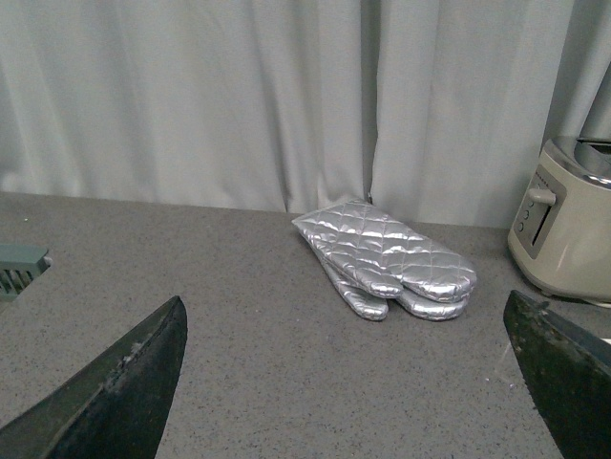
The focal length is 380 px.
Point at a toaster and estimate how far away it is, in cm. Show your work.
Pixel: (558, 239)
Edges: (559, 137), (559, 295)
Size in pixels = 295 − 137 = 158 px
Real size ≈ 22.1 cm
Distance = focal length × real size / size in pixels = 380 × 22.1 / 158 = 53.2 cm
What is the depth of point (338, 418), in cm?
37.4
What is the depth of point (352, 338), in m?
0.46
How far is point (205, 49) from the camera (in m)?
0.57
